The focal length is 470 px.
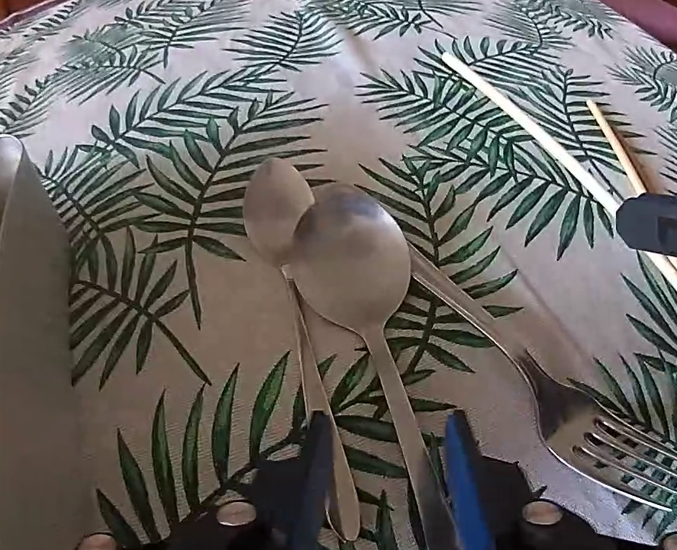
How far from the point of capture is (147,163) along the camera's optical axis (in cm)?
21.5

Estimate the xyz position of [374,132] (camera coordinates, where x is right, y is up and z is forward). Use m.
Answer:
(0.017, 0.072, 0.230)

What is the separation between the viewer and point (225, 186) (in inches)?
8.12

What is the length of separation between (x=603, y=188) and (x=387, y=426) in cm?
15.1

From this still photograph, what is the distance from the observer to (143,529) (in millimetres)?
118

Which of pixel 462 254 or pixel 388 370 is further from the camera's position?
pixel 462 254

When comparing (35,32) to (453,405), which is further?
(35,32)

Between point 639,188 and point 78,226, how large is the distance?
27.9 centimetres

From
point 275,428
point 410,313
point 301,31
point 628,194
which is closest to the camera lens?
point 275,428

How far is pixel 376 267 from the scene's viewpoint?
0.171m

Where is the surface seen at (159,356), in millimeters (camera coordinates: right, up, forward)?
(-63, -28, 155)

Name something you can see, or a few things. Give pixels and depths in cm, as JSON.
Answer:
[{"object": "grey tray", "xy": [33, 323], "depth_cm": 12.8}, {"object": "metal fork", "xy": [588, 429], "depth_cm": 13.5}]

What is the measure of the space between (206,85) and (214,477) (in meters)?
0.225

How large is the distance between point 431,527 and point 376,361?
57 millimetres

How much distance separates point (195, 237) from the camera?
0.187 m

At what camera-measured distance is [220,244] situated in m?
0.185

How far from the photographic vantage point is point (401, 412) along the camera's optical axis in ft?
0.466

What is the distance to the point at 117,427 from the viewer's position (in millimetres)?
139
